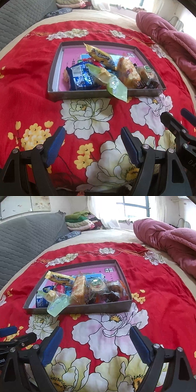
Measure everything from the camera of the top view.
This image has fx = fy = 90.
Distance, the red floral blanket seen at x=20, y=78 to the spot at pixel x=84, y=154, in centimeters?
approx. 27.1 centimeters
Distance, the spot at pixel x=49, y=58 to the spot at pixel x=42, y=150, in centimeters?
approx. 26.8 centimeters
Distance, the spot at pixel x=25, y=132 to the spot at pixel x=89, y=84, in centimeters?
approx. 16.0 centimeters
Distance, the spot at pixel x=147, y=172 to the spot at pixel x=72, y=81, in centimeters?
approx. 18.1 centimeters
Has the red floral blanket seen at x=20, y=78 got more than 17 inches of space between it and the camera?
nope
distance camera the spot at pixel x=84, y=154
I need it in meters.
approx. 0.132 meters
